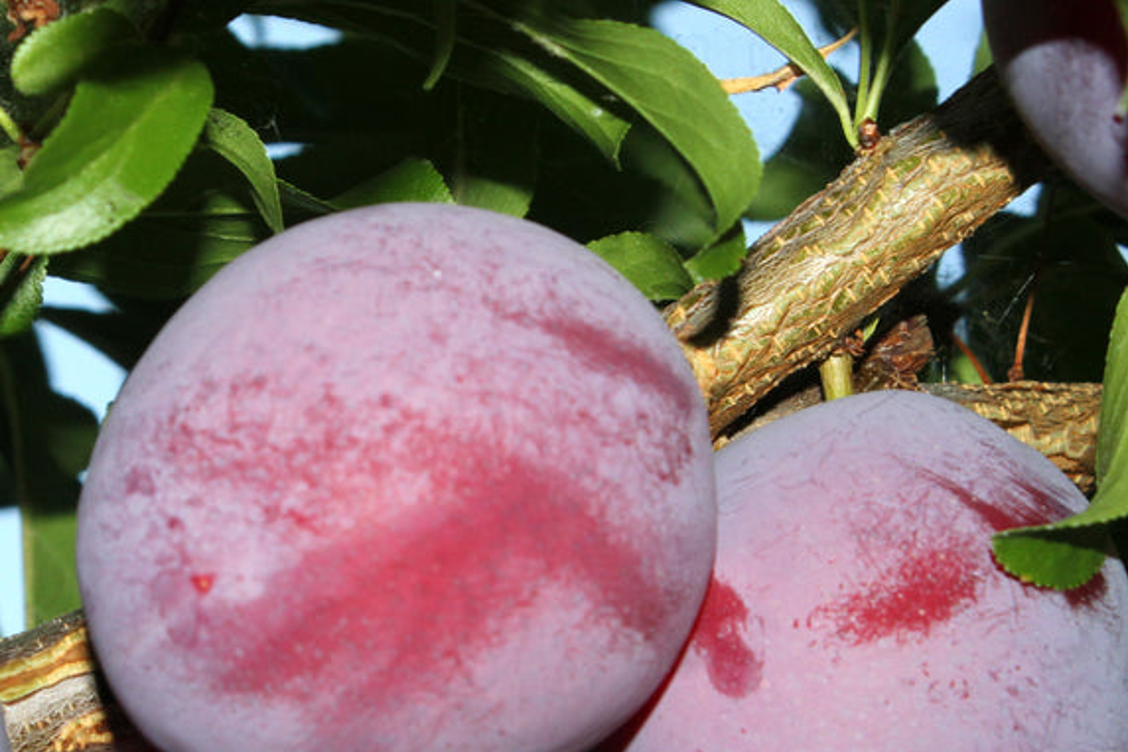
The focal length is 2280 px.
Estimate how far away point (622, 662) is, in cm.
19.7
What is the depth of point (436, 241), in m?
0.198
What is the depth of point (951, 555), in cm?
20.9
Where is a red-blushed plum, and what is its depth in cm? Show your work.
Position in the image: (397, 514)
Edges: (113, 685), (675, 342)
Apparent span = √((675 - 113)² + (685 - 342)²) = 658 px
True span ≈ 5.5 cm
Depth = focal length · true span / apparent span = 2280 · 5.5 / 658 = 19.1 cm
